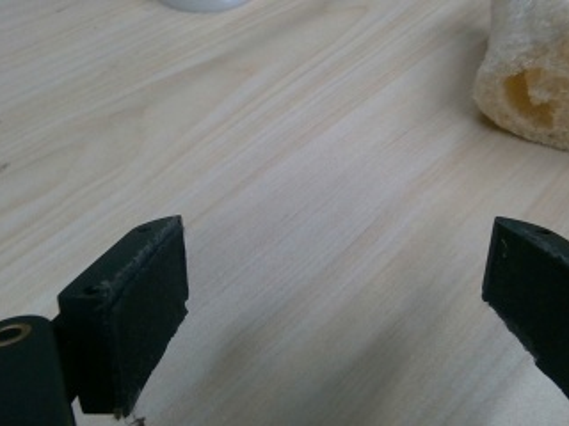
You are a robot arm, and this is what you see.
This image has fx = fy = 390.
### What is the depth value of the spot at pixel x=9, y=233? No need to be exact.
It's roughly 15cm from the lens.

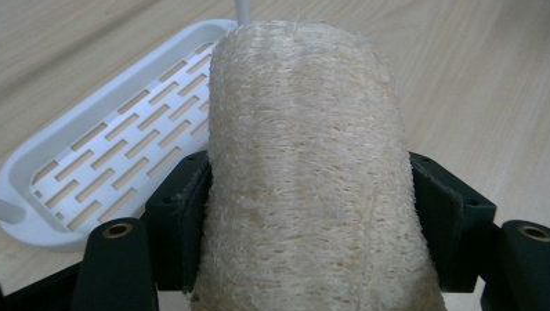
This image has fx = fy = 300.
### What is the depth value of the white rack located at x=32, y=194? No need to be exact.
It's roughly 15cm from the lens.

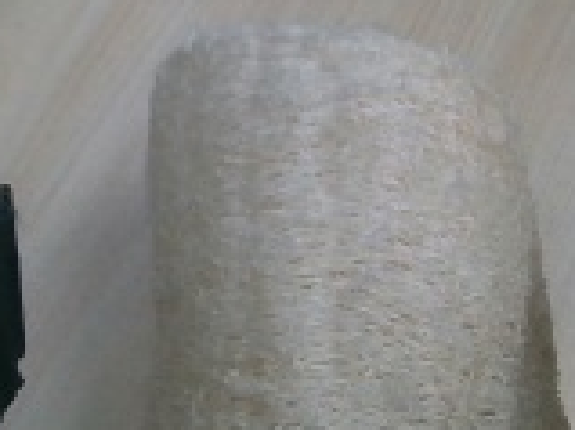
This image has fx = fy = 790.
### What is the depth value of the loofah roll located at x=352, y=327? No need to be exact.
It's roughly 9cm from the lens.

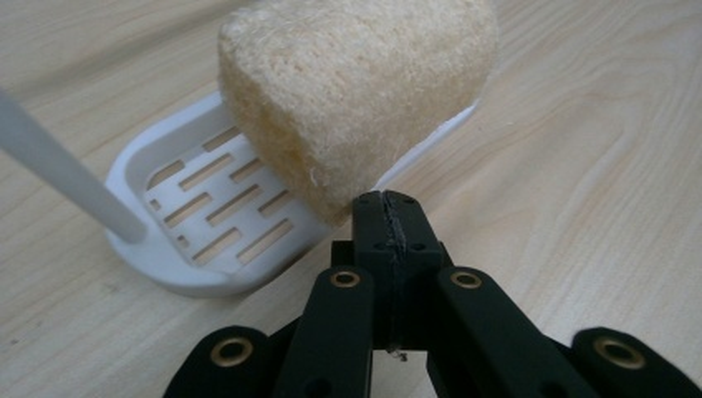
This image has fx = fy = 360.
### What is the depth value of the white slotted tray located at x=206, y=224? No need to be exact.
It's roughly 13cm from the lens.

